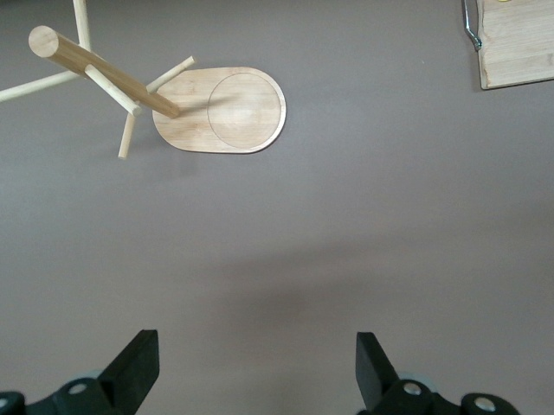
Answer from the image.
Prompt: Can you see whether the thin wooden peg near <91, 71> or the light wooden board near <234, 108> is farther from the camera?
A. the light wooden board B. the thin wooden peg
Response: A

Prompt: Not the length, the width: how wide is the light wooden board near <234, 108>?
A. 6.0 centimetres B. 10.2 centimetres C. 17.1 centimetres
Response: C

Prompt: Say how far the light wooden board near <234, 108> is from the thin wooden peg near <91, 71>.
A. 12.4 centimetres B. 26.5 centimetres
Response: B

